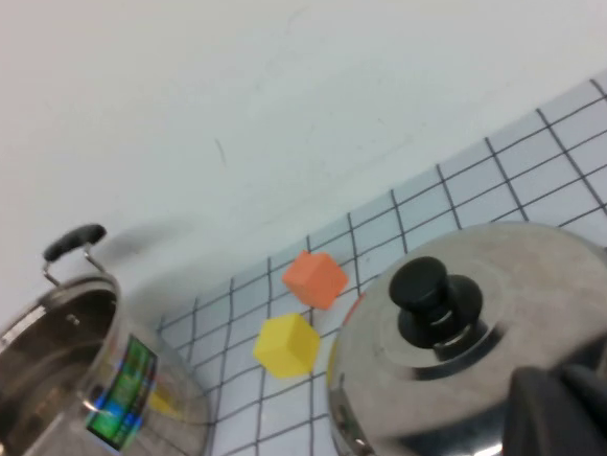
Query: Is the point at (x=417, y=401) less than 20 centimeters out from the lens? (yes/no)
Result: no
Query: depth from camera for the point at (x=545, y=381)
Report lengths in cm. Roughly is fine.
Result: 11
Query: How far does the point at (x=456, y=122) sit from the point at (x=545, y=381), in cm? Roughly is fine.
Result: 51
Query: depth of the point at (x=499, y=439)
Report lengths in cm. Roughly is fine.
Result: 32
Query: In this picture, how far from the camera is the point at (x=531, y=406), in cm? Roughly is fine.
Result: 10
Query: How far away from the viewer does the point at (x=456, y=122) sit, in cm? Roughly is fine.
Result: 59
